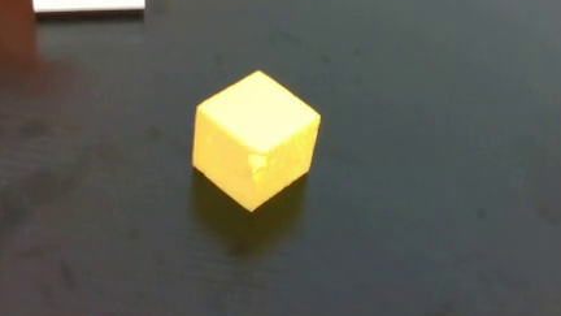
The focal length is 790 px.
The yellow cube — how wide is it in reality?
56 millimetres
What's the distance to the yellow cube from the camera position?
313 millimetres
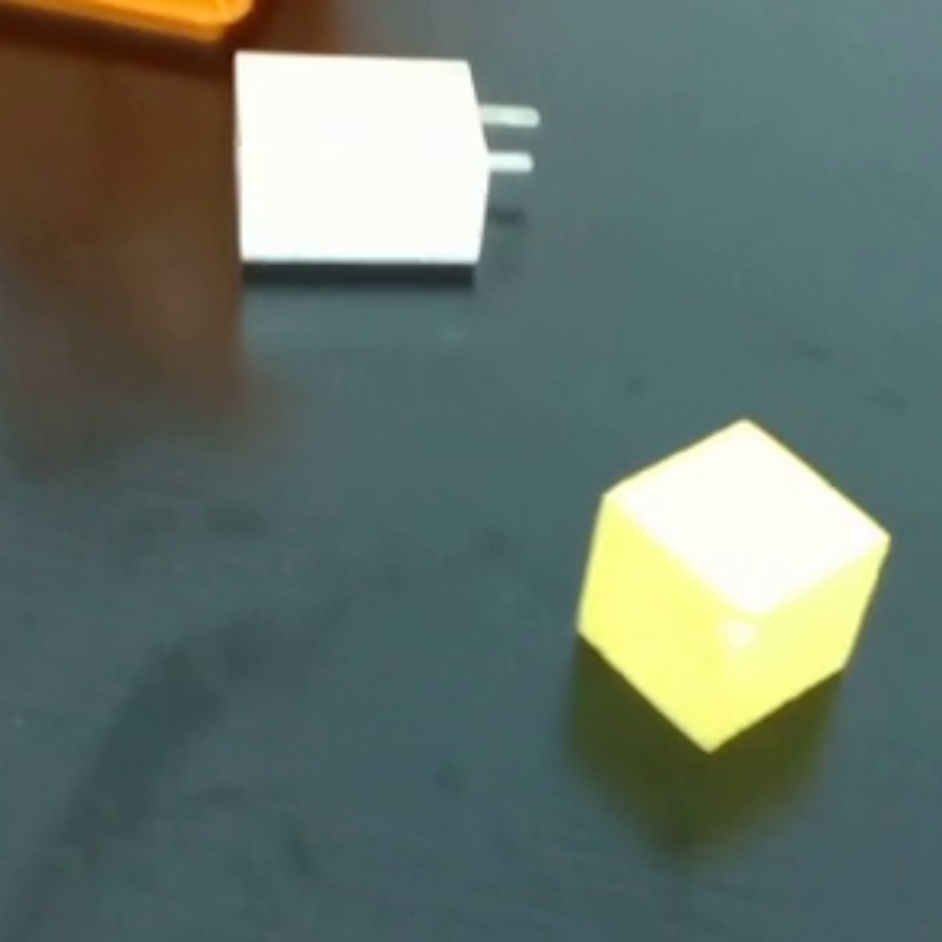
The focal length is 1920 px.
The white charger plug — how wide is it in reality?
47 millimetres
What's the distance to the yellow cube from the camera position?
324 millimetres
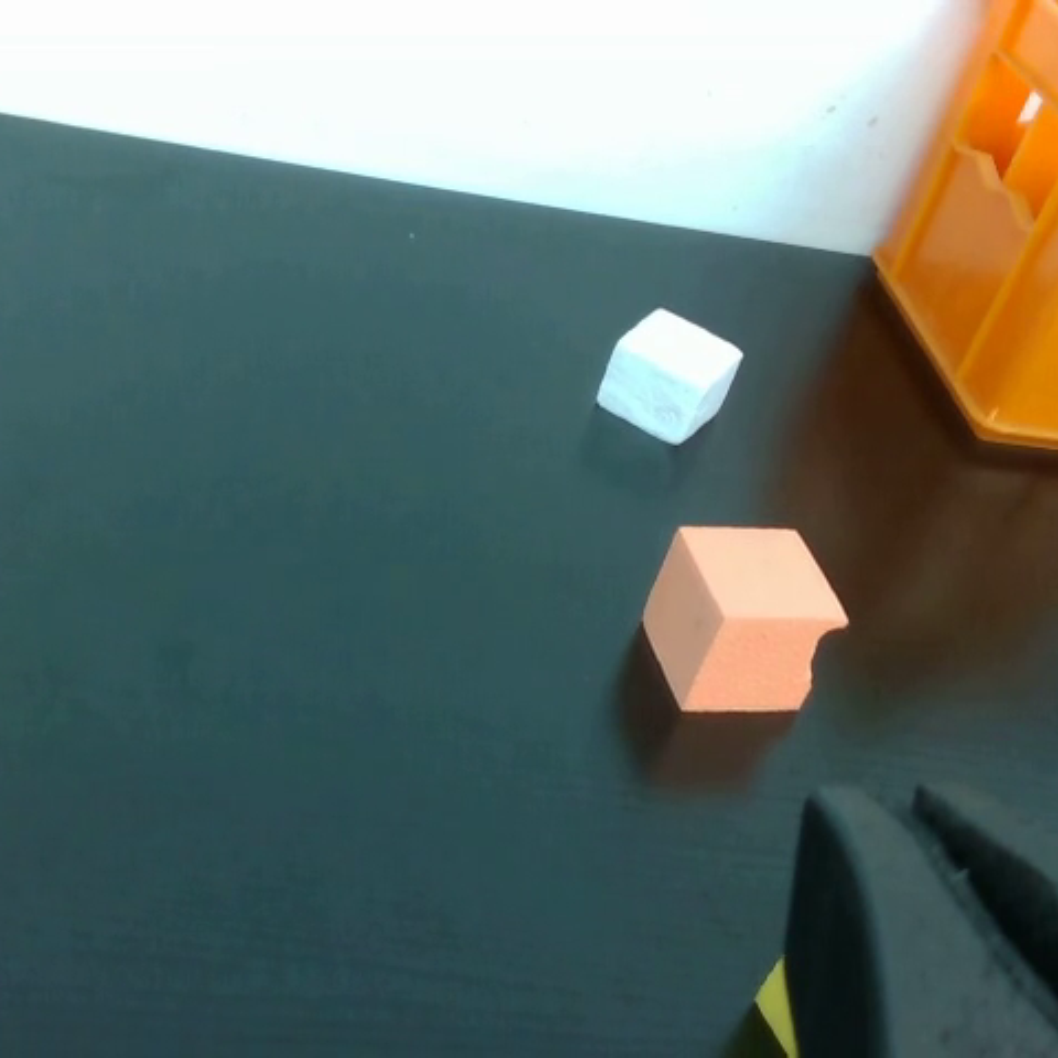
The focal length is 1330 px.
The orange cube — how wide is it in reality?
58 millimetres
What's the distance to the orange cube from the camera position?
347 millimetres
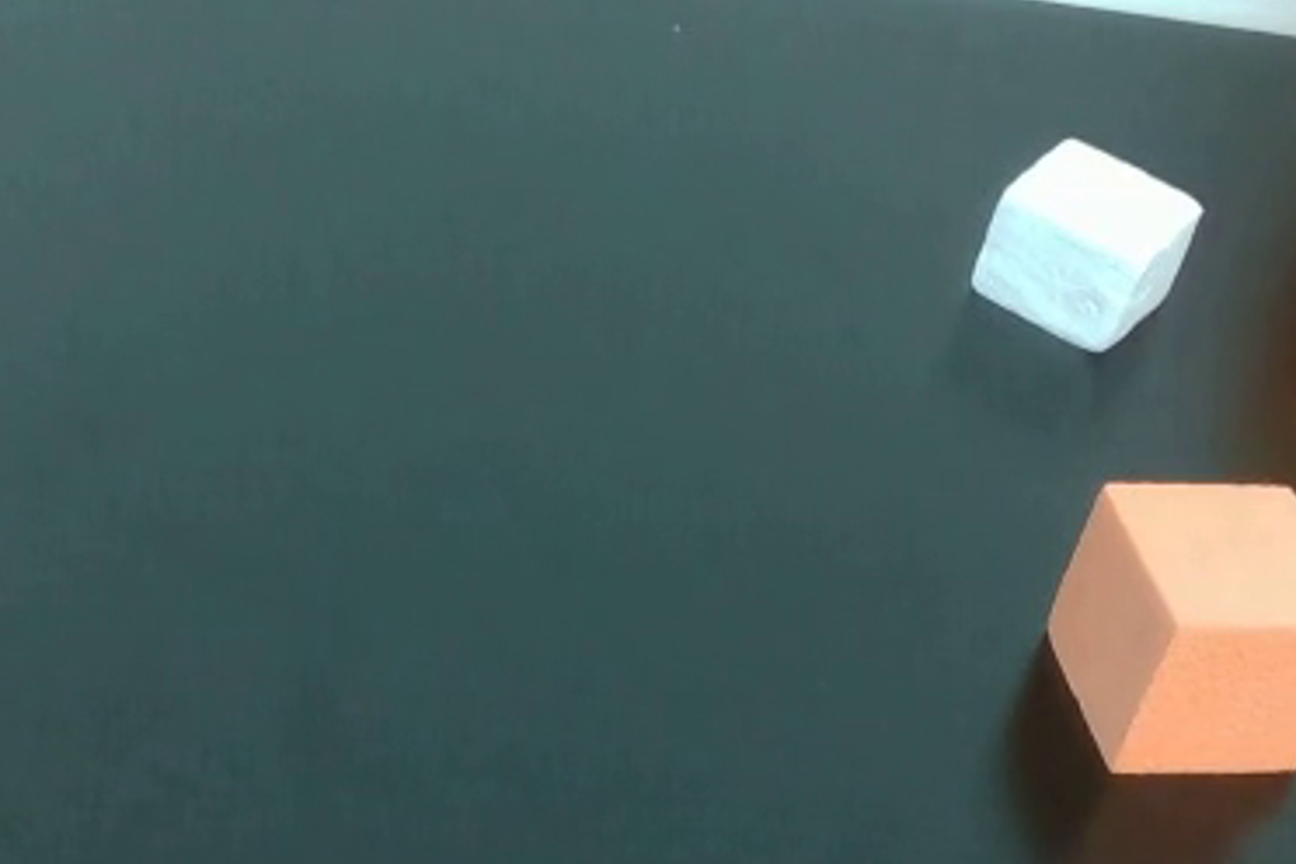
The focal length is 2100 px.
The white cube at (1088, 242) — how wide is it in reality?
44 millimetres
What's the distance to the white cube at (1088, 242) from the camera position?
460 millimetres
